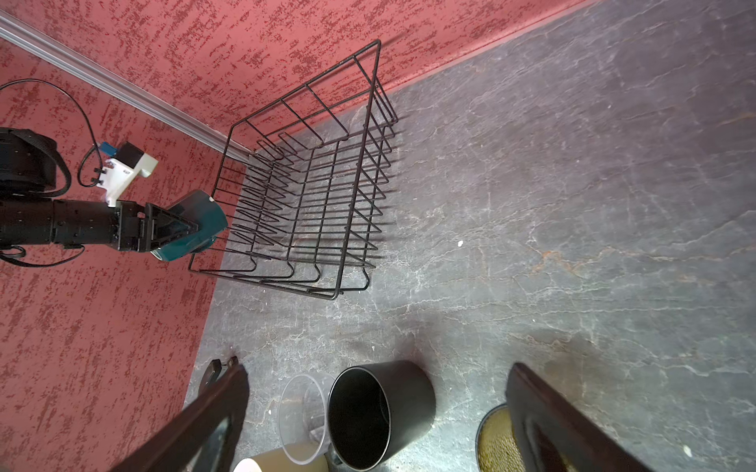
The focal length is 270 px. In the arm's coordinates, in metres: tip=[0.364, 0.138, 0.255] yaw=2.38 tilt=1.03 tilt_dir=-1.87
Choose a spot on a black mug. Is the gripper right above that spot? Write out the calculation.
Black mug: pixel (371, 404)
Where the gripper would land: (516, 366)
Offset right in the image ≈ -0.167 m
Offset up in the image ≈ -0.043 m
Image right, in the arm's axes = (cos(yaw), sin(yaw)) = (cos(2.38), sin(2.38)) = (-0.724, 0.690)
Image up, in the arm's axes = (-sin(yaw), cos(yaw)) = (-0.690, -0.724)
Move = offset right × image right + offset up × image up = -0.167 × (-0.724, 0.690) + (-0.043) × (-0.690, -0.724) = (0.151, -0.084) m
Target = tip + move = (0.364, 0.138) + (0.151, -0.084) = (0.515, 0.054) m
Length of the move = √(0.151² + (-0.084)²) = 0.173 m
Lined up (within 0.02 m)? 0.173 ≥ 0.02, so no
